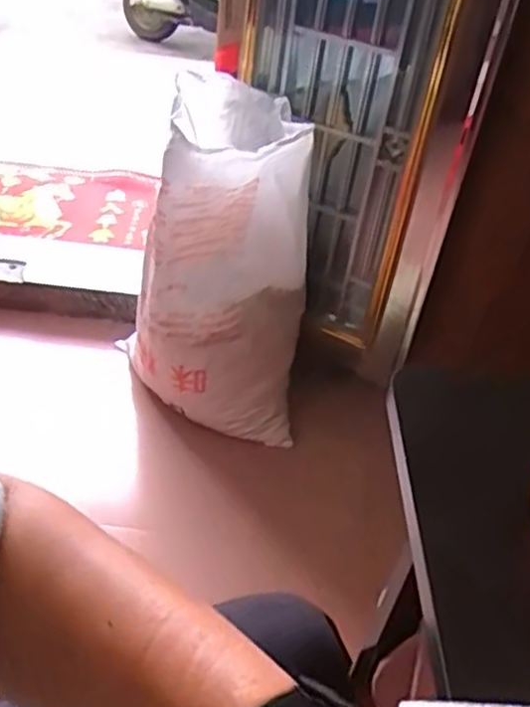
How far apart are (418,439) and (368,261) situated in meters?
0.48

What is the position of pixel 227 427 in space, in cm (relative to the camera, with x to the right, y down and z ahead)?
(-7.7, 14.9, 141.8)

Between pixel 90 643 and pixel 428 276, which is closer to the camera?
pixel 90 643

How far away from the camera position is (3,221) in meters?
1.92

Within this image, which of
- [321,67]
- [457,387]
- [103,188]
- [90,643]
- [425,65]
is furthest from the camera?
[103,188]

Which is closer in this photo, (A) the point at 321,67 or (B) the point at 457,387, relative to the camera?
(A) the point at 321,67

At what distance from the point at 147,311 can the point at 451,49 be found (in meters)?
0.68

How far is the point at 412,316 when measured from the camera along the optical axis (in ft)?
4.76

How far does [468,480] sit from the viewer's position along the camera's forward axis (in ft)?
5.61

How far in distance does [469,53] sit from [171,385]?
782mm

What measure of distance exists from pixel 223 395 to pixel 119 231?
33.78 inches

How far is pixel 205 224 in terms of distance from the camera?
1.15 meters

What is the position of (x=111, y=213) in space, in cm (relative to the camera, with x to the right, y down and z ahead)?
(-46.4, -42.5, 211.1)

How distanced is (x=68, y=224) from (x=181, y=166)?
107.7 cm

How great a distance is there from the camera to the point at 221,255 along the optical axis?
123.9cm

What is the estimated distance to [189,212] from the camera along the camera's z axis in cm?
111.0

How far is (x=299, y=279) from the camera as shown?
52.80 inches

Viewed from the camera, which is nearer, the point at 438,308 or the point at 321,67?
the point at 321,67

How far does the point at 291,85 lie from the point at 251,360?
524 millimetres

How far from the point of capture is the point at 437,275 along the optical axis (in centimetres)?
140.4

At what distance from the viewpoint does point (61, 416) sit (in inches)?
70.76

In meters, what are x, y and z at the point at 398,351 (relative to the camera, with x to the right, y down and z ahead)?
(0.285, -0.004, 1.515)

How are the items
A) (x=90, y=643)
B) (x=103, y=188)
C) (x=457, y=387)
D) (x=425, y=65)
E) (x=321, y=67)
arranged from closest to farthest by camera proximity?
1. (x=90, y=643)
2. (x=425, y=65)
3. (x=321, y=67)
4. (x=457, y=387)
5. (x=103, y=188)
